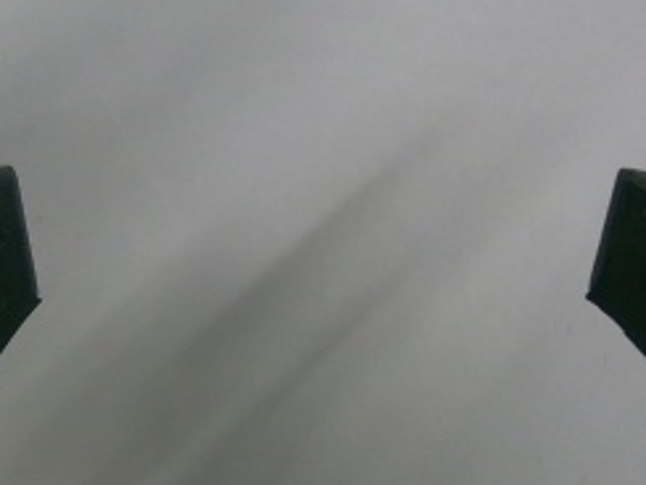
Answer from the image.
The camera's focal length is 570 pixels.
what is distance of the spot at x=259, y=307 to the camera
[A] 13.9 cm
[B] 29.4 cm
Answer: [A] 13.9 cm
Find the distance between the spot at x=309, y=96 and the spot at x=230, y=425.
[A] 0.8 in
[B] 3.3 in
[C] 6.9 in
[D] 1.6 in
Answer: [B] 3.3 in
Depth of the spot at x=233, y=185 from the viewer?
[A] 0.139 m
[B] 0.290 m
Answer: [A] 0.139 m
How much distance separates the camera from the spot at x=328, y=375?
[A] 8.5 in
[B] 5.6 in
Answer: [B] 5.6 in
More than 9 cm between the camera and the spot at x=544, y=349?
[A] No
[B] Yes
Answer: [B] Yes
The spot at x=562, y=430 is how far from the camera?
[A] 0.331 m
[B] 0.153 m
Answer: [B] 0.153 m
